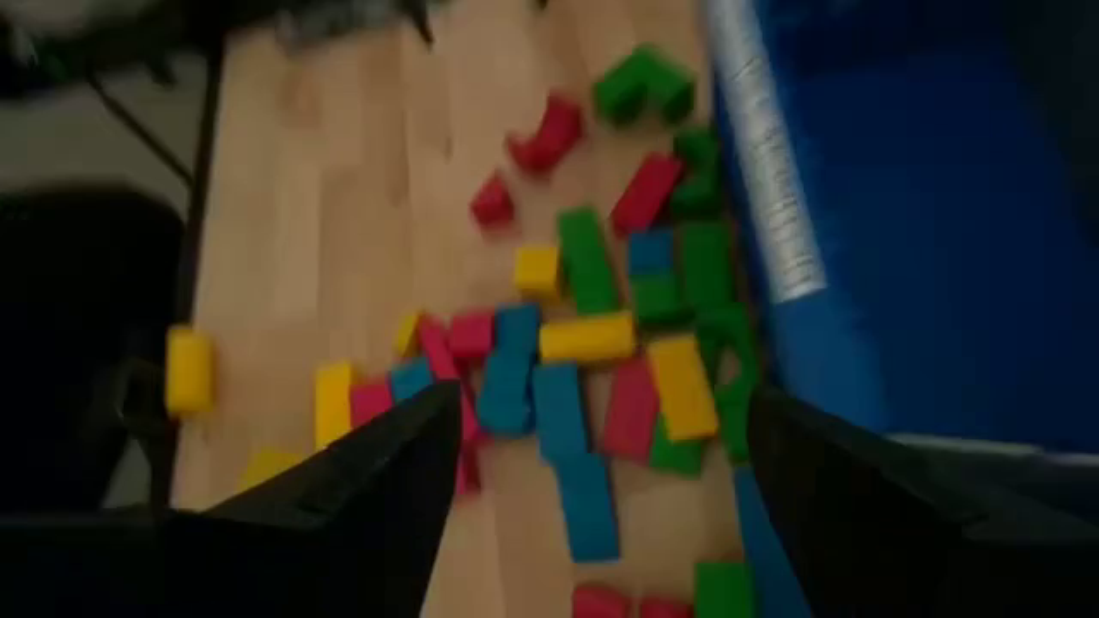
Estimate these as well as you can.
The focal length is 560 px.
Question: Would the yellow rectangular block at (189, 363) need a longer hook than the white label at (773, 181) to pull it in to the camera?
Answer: yes

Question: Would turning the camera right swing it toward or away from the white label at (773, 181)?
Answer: toward

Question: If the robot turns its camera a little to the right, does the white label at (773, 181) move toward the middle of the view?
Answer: yes

